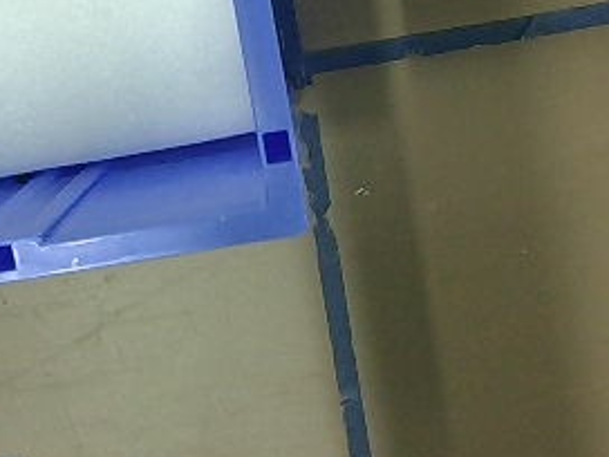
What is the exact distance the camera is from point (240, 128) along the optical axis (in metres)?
0.427

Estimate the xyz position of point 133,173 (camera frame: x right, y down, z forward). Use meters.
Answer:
(-0.070, -0.022, 0.419)

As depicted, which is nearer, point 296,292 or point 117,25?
point 117,25

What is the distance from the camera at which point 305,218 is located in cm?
33.1

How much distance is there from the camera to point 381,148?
46.7cm

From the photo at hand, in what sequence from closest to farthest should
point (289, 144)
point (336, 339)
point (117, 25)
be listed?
point (289, 144) → point (117, 25) → point (336, 339)

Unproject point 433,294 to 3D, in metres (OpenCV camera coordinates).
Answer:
(0.059, 0.030, 0.483)

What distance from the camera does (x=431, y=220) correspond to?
1.558ft

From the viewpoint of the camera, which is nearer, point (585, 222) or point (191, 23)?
point (191, 23)

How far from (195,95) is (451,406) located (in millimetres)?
191

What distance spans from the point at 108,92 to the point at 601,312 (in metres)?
0.243

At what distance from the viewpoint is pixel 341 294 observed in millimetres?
483

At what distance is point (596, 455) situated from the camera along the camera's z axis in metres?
0.502

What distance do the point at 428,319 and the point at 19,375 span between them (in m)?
0.192

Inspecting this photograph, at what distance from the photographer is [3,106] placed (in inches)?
16.69

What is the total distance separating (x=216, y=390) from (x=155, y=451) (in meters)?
0.042

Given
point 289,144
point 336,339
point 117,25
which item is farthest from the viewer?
point 336,339

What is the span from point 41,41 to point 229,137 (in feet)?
0.287

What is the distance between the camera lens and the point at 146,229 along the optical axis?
0.333m

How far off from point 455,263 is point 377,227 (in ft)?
0.129

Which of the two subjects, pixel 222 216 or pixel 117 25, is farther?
pixel 117 25

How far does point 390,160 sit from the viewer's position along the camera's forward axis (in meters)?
0.468

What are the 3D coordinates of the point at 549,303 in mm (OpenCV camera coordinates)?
(111, 33, 484)
